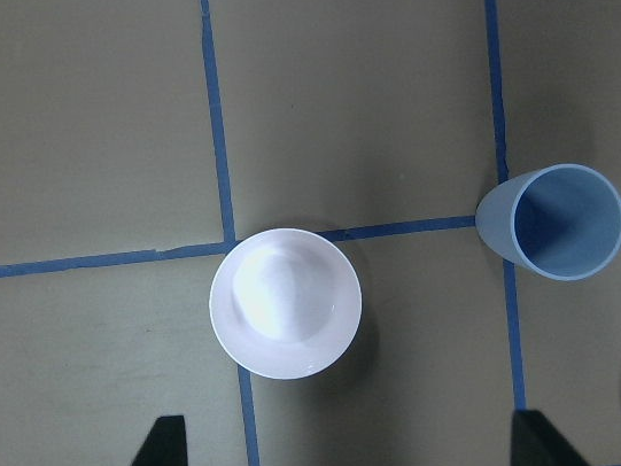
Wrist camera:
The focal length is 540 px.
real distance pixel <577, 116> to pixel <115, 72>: 38.8 cm
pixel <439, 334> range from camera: 46.8 cm
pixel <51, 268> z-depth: 45.2 cm
